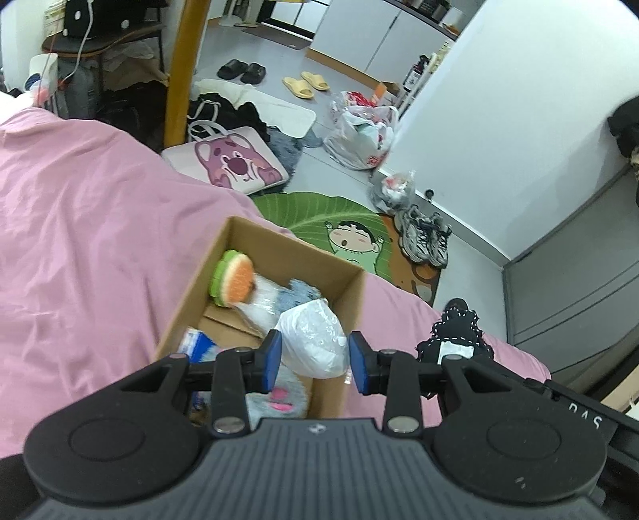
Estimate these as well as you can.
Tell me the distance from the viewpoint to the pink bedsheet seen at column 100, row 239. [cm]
30.7 centimetres.
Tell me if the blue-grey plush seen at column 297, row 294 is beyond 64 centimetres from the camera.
No.
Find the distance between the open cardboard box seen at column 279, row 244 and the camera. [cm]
30.7 centimetres.
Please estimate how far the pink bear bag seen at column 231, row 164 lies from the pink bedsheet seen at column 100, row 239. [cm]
70.8 centimetres.
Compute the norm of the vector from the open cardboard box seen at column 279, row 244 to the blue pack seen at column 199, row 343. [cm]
12.9 centimetres.
